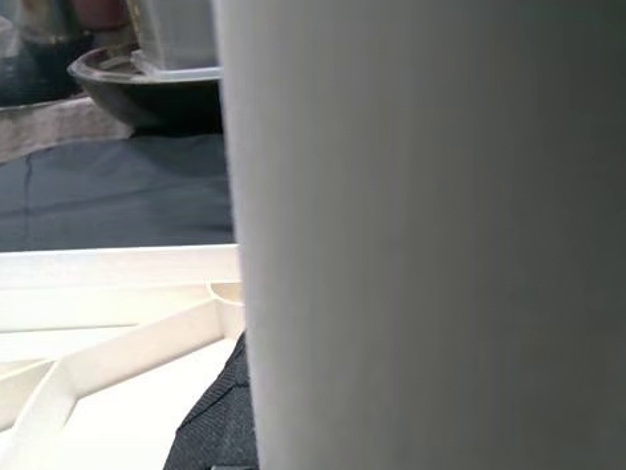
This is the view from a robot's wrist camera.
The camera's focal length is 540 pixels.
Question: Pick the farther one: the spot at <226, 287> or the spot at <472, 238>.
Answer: spot at <226, 287>

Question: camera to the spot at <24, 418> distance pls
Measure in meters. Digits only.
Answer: 0.217

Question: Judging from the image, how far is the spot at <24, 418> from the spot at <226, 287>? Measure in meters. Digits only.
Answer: 0.107

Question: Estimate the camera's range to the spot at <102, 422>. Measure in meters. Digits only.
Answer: 0.237

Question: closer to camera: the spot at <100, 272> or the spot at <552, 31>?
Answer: spot at <552, 31>

